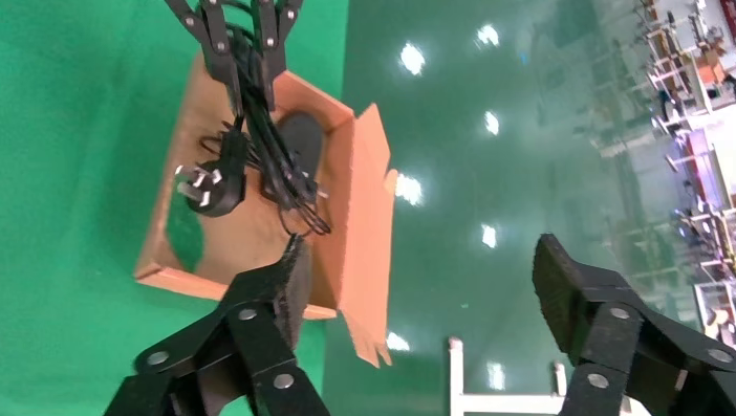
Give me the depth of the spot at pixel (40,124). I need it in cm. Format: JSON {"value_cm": 37.4}
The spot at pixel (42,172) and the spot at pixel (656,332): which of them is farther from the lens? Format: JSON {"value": "spot at pixel (42,172)"}
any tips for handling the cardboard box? Grip it by a side wall rather than the loose flap, which could bend or tear.
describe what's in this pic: Seen from above, an open cardboard box sits on a green surface with a black gripper holding bundled black cables and a plug over it, another gripper's fingers in the foreground, and a shiny green floor with clutter beyond.
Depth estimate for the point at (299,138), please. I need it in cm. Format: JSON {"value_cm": 52.6}
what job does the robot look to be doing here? It looks to be moving a bundle of black cables with a plug into or out of an open cardboard box.
